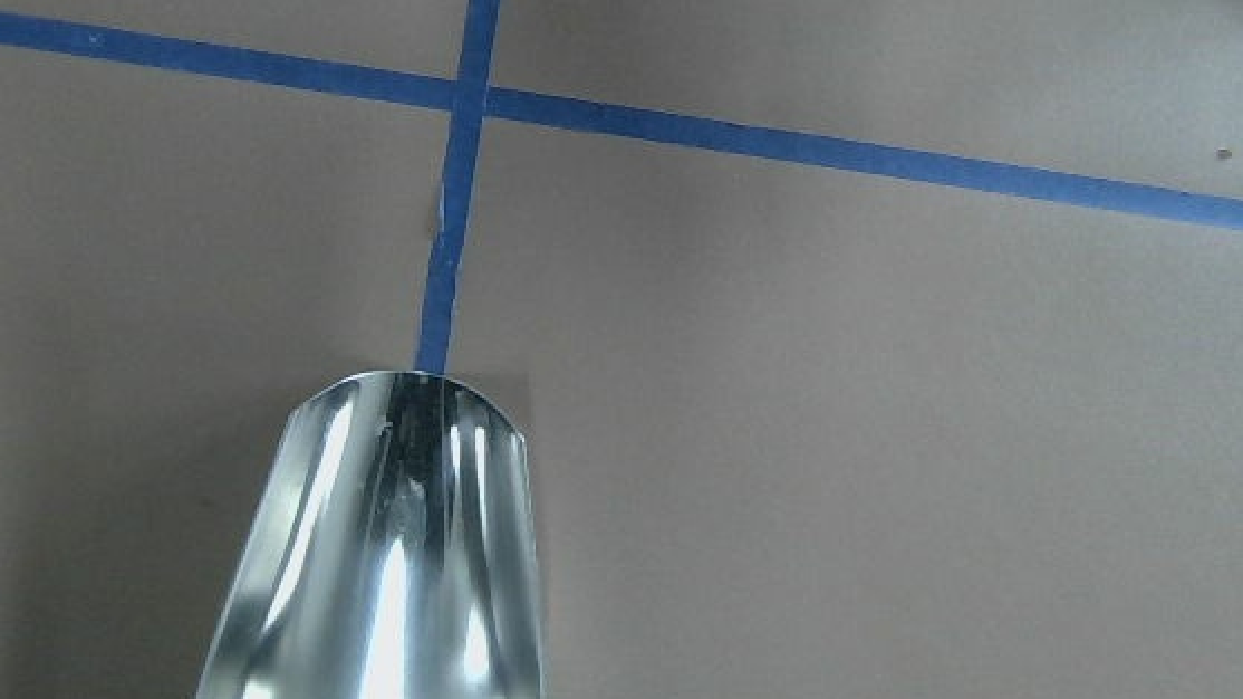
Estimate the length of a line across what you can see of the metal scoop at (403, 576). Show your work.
True size ≈ 8.9 cm
Edges: (235, 576), (536, 576)
Size in pixels = 536 − 235 = 301 px
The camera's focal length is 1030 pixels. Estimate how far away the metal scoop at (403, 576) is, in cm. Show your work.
Distance = focal length × true size / size in pixels = 1030 × 8.9 / 301 = 30.5 cm
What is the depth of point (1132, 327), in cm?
35.2
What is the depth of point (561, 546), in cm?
33.2
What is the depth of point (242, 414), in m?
0.324
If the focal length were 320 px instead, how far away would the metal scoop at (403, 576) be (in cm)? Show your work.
Distance = focal length × true size / size in pixels = 320 × 8.9 / 301 = 9.5 cm
